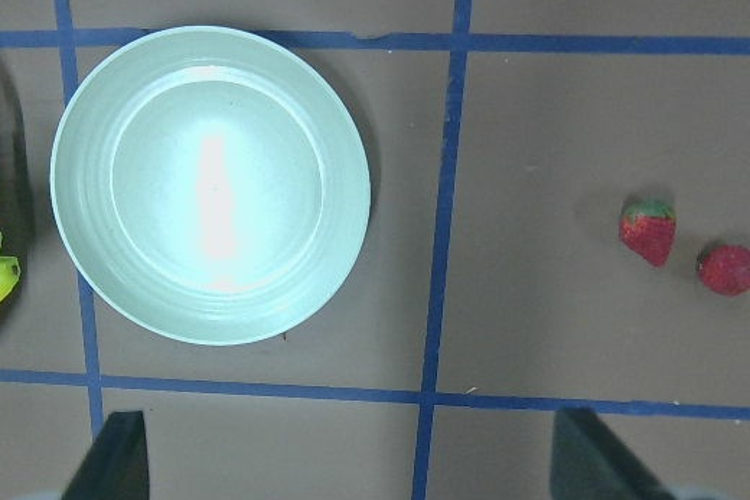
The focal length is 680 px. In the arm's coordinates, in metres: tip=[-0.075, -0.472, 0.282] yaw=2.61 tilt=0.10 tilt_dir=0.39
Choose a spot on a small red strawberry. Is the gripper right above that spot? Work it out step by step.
Small red strawberry: pixel (649, 221)
Going straight down, the gripper lands at: (355, 199)
Offset right in the image: about 0.172 m
Offset up in the image: about -0.014 m
Image right, in the arm's axes = (cos(yaw), sin(yaw)) = (cos(2.61), sin(2.61)) = (-0.862, 0.507)
Image up, in the arm's axes = (-sin(yaw), cos(yaw)) = (-0.507, -0.862)
Move = offset right * image right + offset up * image up = 0.172 * (-0.862, 0.507) + (-0.014) * (-0.507, -0.862) = (-0.141, 0.099) m
New position = tip + move = (-0.075, -0.472) + (-0.141, 0.099) = (-0.216, -0.373) m
Distance to move = sqrt((-0.141)^2 + 0.099^2) = 0.172 m
Lined up (within 0.02 m)? 0.172 >= 0.02, so no
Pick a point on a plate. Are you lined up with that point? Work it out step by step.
Plate: pixel (212, 192)
Going straight down, the gripper lands at: (355, 199)
Offset right in the image: about -0.092 m
Offset up in the image: about 0.002 m
Image right, in the arm's axes = (cos(yaw), sin(yaw)) = (cos(2.61), sin(2.61)) = (-0.862, 0.507)
Image up, in the arm's axes = (-sin(yaw), cos(yaw)) = (-0.507, -0.862)
Move = offset right * image right + offset up * image up = -0.092 * (-0.862, 0.507) + 0.002 * (-0.507, -0.862) = (0.078, -0.048) m
New position = tip + move = (-0.075, -0.472) + (0.078, -0.048) = (0.003, -0.520) m
Distance to move = sqrt(0.078^2 + (-0.048)^2) = 0.092 m
Lined up (within 0.02 m)? 0.092 >= 0.02, so no
